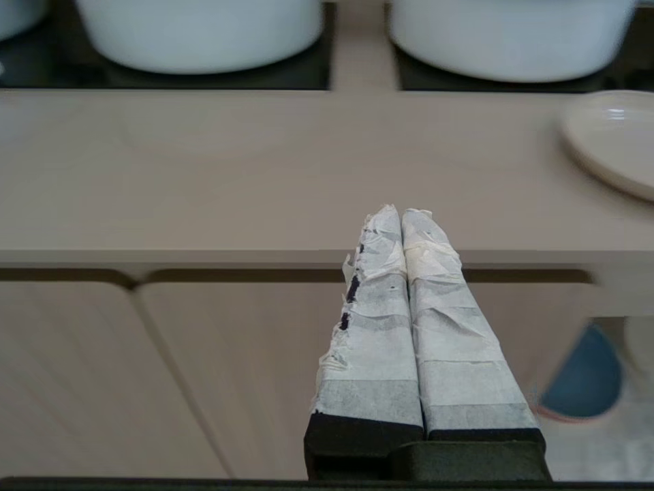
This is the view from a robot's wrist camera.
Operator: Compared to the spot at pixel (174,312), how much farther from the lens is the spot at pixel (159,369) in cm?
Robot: 6.6
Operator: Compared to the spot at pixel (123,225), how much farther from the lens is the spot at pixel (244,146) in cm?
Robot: 7.6
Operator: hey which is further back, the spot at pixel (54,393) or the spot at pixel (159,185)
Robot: spot at pixel (54,393)
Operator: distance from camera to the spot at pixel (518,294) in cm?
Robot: 35.7
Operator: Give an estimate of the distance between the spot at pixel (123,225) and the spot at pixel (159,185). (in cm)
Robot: 5.3
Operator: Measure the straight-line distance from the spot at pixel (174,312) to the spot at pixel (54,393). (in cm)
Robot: 21.9
